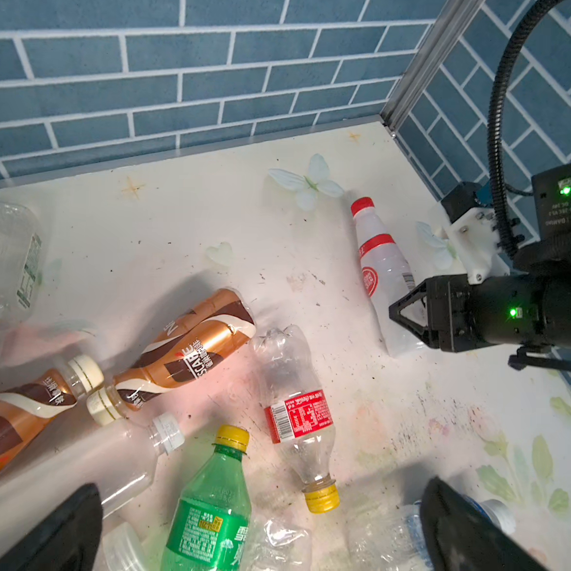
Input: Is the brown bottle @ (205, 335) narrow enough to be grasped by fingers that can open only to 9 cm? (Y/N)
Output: Y
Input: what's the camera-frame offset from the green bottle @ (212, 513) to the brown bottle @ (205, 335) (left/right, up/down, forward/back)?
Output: left: 1.4 cm / up: 12.2 cm / forward: 5.4 cm
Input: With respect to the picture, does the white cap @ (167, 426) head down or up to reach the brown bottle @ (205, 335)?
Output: up
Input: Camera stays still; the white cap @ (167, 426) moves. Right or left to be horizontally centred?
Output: right
